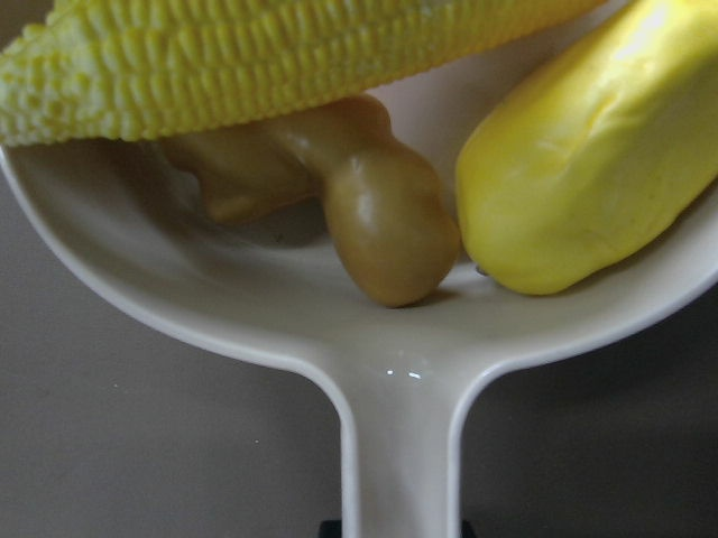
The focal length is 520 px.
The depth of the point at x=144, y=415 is 20.5 centimetres.
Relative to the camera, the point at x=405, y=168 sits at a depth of 16.3 centimetres.
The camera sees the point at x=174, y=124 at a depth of 13.5 centimetres.
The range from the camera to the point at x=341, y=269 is 19.3 centimetres.
